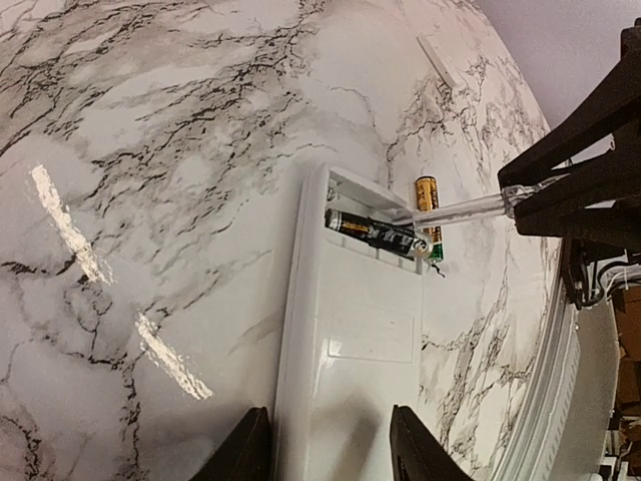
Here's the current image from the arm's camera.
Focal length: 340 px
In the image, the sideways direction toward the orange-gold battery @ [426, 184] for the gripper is right.
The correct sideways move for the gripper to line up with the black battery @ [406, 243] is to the right.
